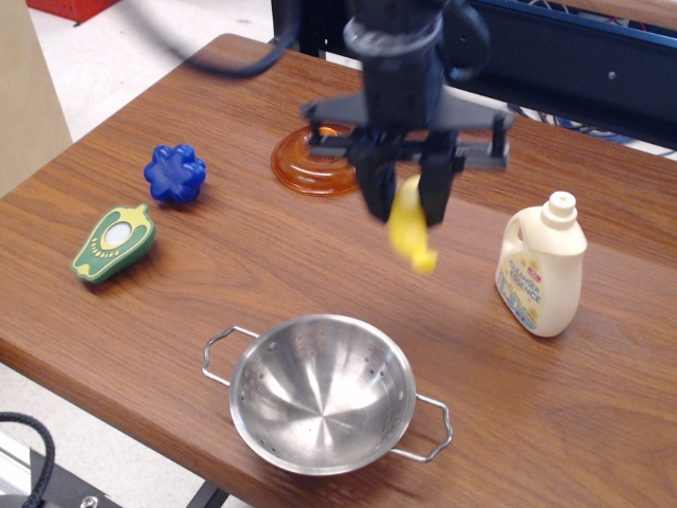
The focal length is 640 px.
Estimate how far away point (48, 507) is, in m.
0.255
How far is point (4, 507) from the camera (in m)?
0.255
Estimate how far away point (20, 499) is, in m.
0.258
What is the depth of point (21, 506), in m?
0.255
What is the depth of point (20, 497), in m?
0.258
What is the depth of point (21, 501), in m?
0.257
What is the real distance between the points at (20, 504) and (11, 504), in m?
0.004
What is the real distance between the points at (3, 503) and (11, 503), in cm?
0.3
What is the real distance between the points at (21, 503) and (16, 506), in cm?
0.2
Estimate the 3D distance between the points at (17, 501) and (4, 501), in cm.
0.5
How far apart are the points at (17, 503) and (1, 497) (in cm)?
0.7
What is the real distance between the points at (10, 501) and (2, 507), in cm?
0.3
